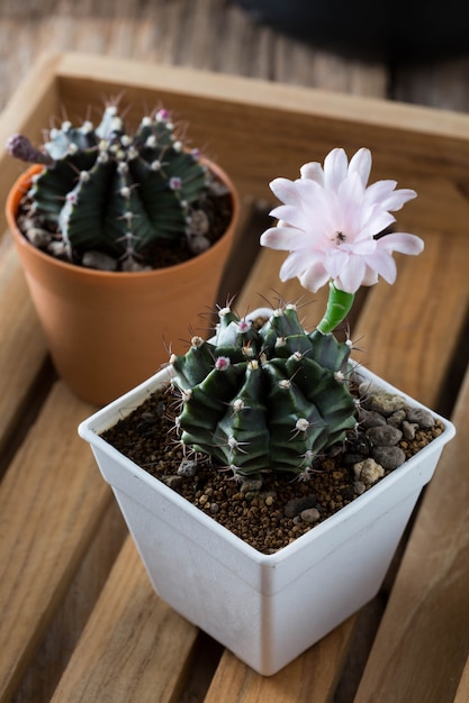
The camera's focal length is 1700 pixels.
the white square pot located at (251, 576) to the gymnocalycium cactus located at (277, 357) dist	0.059 m
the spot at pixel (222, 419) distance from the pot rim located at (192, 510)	0.026 m
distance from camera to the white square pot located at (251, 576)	0.455 m
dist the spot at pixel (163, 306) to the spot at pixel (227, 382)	0.116 m
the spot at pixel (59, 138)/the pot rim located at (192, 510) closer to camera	the pot rim located at (192, 510)
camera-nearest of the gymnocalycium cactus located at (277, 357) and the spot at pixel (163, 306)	the gymnocalycium cactus located at (277, 357)
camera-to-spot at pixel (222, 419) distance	0.452 m
